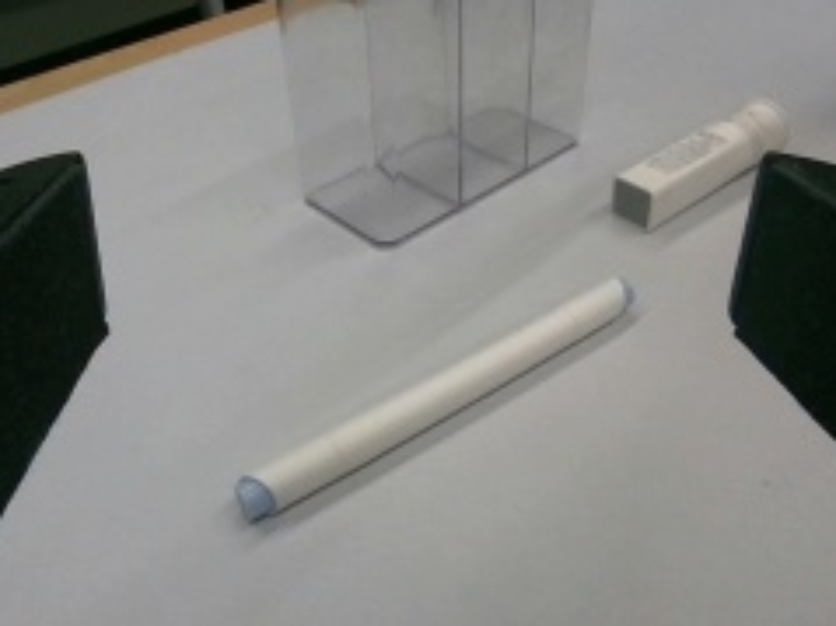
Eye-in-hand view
Not the length, the width: how wide is the short white tube at (x=676, y=180)? Answer: 2.3 centimeters.
What's the distance between the short white tube at (x=676, y=180) and the white marker at (x=274, y=487)? Answer: 19.6 centimeters.
